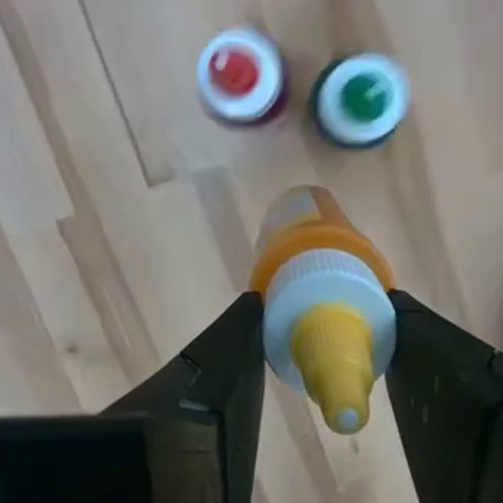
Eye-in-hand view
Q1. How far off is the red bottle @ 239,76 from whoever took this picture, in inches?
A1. That's 6.0 in.

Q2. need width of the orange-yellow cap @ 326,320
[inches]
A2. About 0.5 in across.

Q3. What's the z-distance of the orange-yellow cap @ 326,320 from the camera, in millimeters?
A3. About 87 mm.

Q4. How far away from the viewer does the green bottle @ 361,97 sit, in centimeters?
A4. It's roughly 15.1 cm from the lens.

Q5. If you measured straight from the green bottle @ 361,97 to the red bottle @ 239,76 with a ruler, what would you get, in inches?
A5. My estimate is 1.6 in.

